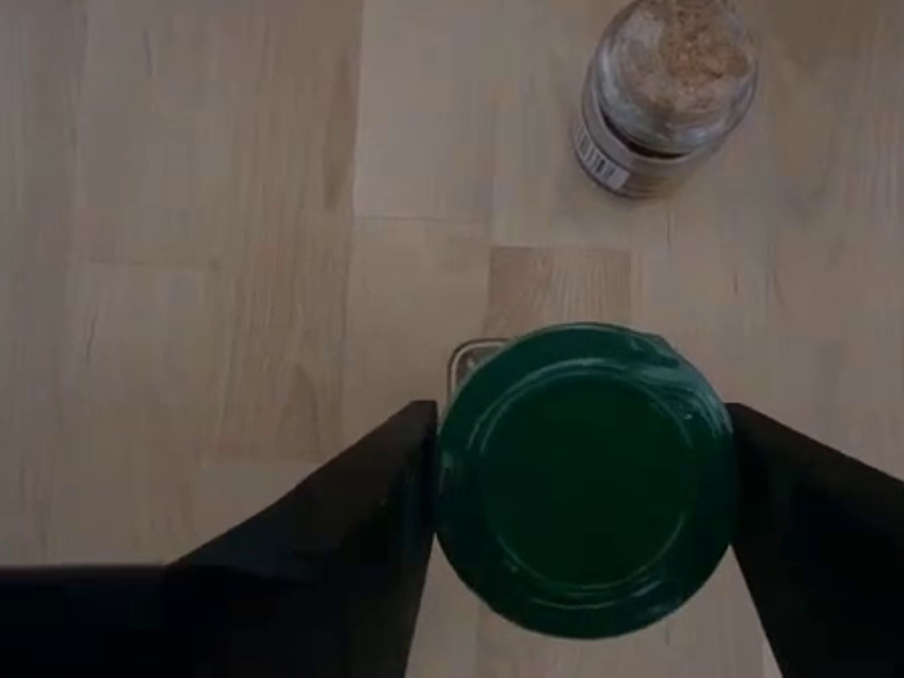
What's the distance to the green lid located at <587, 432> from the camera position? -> Around 8.7 cm.
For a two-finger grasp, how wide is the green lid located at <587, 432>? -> I'd put it at 3.9 cm.
